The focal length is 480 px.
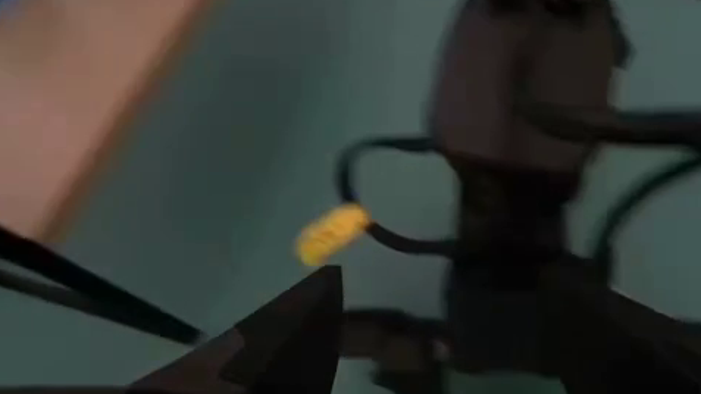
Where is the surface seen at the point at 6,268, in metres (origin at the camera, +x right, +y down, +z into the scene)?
(-0.258, 0.054, 0.384)

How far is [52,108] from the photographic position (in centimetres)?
24.2

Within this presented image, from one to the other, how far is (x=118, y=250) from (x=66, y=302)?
0.158 feet

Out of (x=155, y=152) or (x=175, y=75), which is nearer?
(x=155, y=152)

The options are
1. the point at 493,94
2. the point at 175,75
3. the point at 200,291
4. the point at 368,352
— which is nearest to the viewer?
the point at 493,94

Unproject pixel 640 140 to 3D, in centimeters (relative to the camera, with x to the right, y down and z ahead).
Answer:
(8.8, -1.7, 13.6)

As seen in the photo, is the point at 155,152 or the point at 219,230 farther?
the point at 155,152

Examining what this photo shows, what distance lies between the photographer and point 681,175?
0.312m

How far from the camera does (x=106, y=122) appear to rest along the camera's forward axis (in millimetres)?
231

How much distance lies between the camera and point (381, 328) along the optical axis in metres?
0.231

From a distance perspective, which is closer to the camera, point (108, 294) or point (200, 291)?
point (108, 294)

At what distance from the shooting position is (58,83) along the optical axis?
0.249 meters

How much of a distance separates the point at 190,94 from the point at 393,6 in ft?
0.655

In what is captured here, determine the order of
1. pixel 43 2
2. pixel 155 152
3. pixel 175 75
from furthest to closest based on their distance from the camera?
pixel 175 75 → pixel 155 152 → pixel 43 2

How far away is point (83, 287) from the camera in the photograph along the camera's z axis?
0.229 meters

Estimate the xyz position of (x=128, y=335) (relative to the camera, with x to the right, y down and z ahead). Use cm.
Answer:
(-15.0, 9.5, 33.7)

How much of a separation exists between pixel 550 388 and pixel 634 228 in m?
0.122

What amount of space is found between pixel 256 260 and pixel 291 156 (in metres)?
0.088

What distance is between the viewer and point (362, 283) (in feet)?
1.057

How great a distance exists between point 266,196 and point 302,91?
0.101 metres

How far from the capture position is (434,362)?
22.9 cm

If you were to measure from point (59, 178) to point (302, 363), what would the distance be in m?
0.189

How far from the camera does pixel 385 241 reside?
1.092 feet
